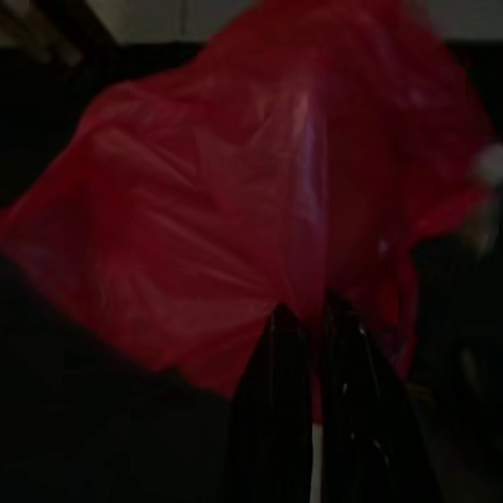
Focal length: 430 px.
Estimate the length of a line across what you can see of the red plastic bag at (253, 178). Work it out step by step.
Real span: about 12.7 cm
Edges: (143, 80), (413, 320)
Span in the image = sqrt((413 - 143)^2 + (320 - 80)^2) = 361 px
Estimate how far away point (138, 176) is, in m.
0.138
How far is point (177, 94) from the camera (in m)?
0.137
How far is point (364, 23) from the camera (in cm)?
13.7
